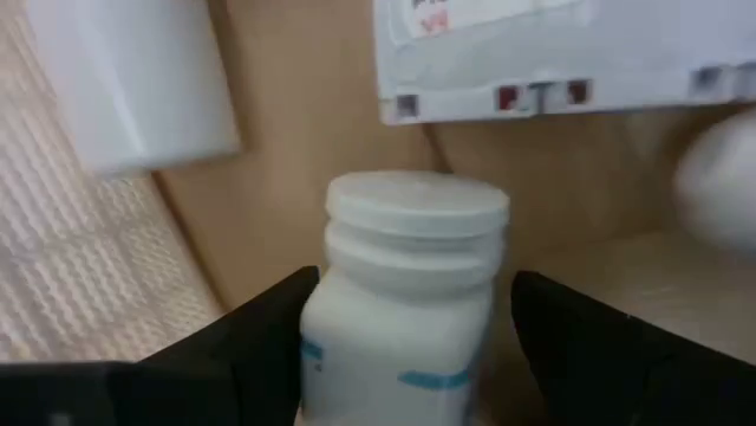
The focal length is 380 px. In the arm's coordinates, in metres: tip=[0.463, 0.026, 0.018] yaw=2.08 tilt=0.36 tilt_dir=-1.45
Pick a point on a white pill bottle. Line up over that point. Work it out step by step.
White pill bottle: pixel (408, 272)
Spot straight below the gripper: (416, 283)
Gap right in the picture ≈ 0.007 m (as if seen from straight overhead; perspective puts the point's pixel left of the landing spot)
Gap up in the picture ≈ 0.017 m
Picture right, in the arm's axes = (cos(yaw), sin(yaw)) = (cos(2.08), sin(2.08)) = (-0.487, 0.873)
Picture up, in the arm's axes = (-sin(yaw), cos(yaw)) = (-0.873, -0.487)
Move = gap right × picture right + gap up × picture up = 0.007 × (-0.487, 0.873) + 0.017 × (-0.873, -0.487) = (-0.018, -0.002) m
Target = tip + move = (0.463, 0.026) + (-0.018, -0.002) = (0.445, 0.024) m
Length of the move = √((-0.018)² + (-0.002)²) = 0.018 m
Lined up before moving (within 0.02 m)? 0.018 < 0.02, so yes
